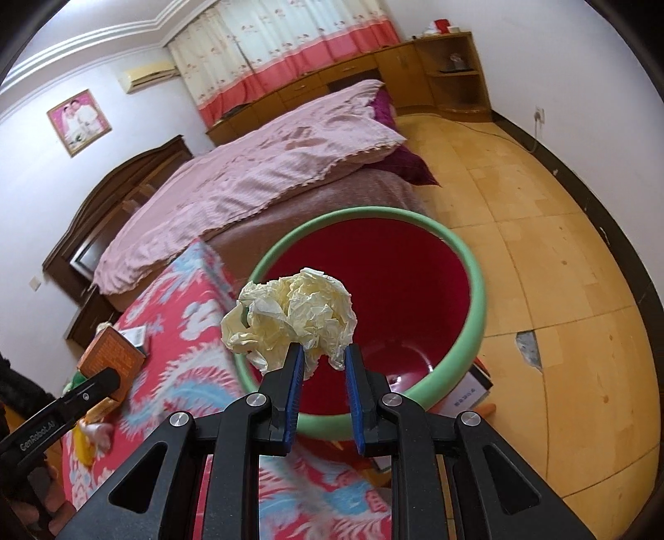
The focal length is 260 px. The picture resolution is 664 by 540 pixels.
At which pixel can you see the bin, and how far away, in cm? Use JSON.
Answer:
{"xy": [473, 299], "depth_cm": 16.0}

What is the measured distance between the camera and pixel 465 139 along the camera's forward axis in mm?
1380

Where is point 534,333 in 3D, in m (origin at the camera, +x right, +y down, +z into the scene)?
(0.589, 0.140, 0.541)

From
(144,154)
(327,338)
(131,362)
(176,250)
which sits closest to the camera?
(327,338)

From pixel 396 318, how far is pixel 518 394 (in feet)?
1.464

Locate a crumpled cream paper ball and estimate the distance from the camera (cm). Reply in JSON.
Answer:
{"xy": [291, 320], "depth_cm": 11.8}

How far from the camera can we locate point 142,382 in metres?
0.237

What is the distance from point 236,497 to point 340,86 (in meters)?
2.980

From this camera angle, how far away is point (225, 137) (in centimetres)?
273.1

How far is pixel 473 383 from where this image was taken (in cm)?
32.4

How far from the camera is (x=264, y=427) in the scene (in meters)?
0.067

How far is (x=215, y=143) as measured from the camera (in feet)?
9.202

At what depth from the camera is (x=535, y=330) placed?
0.544m

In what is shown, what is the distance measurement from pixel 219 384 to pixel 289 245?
0.179 meters

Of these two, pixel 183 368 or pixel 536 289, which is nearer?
pixel 183 368

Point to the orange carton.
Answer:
(110, 357)

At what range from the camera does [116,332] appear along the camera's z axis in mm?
151

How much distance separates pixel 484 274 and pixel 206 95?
3.598m

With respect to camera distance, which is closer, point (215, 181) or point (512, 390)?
point (512, 390)

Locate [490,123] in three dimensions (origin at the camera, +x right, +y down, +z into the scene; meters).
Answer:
(1.305, -1.277, 1.425)
